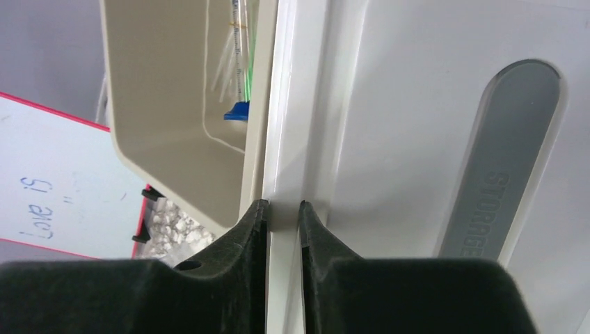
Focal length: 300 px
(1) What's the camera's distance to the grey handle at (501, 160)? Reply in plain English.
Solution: Approximately 15.4 centimetres.
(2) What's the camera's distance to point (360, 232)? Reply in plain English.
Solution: Approximately 16.6 centimetres.
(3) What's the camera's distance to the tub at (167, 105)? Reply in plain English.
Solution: Approximately 30.8 centimetres.
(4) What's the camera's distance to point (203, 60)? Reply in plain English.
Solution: Approximately 32.4 centimetres.
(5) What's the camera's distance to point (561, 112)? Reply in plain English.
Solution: Approximately 14.6 centimetres.
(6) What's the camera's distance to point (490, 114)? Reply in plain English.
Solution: Approximately 14.8 centimetres.
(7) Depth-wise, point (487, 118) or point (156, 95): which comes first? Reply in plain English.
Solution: Point (487, 118) is closer.
